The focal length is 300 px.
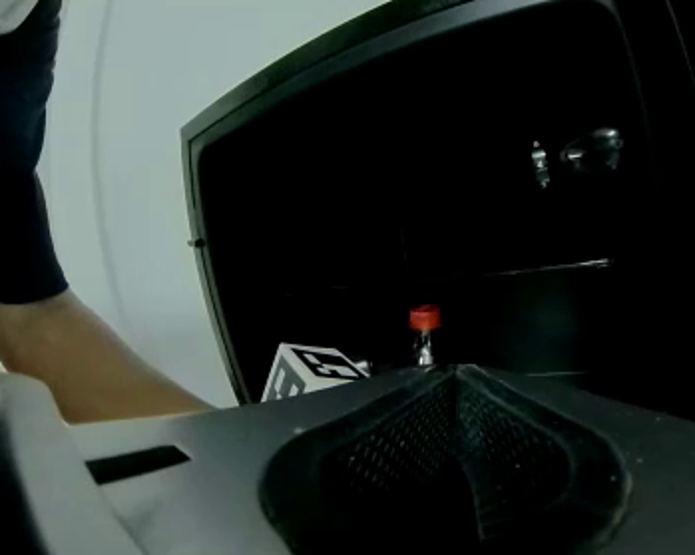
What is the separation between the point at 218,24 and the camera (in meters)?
0.60

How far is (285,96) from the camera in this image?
0.18 metres

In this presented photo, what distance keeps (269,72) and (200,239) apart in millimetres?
166

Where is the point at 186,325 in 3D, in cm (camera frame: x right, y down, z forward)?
(-34.5, 10.6, 66.1)

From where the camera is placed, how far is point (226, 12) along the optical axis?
0.59 meters

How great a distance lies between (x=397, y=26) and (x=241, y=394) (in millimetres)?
344

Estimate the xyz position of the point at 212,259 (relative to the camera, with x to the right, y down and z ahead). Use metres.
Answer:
(-0.126, -0.014, 0.288)

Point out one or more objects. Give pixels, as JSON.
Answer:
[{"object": "fridge", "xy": [411, 197]}]

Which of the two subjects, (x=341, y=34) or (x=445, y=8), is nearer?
(x=445, y=8)

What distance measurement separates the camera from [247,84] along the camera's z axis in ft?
0.64

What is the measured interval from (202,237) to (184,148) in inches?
3.25

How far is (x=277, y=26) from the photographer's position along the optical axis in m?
0.58

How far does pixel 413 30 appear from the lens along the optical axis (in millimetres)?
119

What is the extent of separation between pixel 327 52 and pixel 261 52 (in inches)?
23.84

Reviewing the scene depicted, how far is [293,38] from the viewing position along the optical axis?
1.910 ft

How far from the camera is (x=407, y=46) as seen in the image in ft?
0.41
